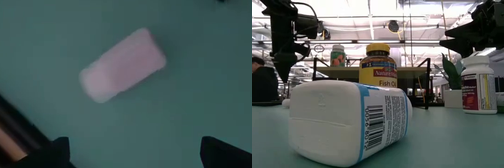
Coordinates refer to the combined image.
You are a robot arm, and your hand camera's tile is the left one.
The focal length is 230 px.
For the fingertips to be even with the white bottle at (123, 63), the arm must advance 8.2 centimetres.
